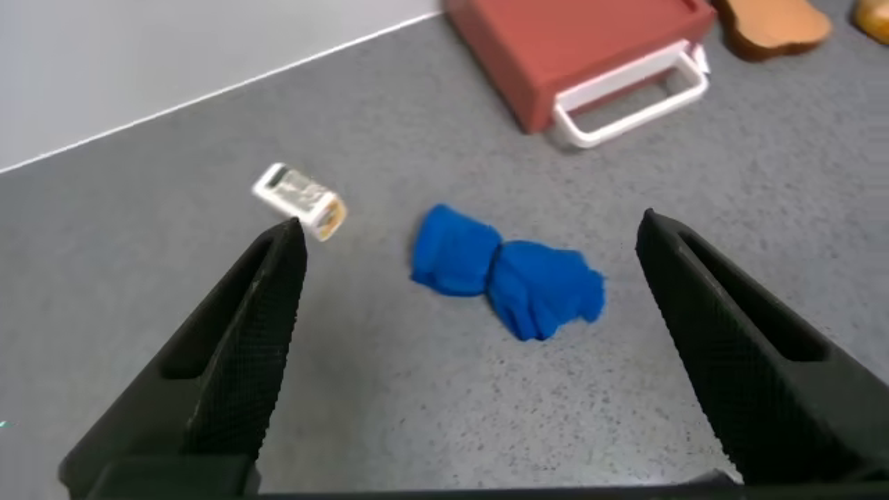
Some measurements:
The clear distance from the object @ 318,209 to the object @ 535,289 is 84 mm.
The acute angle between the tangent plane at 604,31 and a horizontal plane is 4°.
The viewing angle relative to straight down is 22°.
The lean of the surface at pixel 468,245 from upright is 88°.
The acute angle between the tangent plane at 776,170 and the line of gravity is 90°.
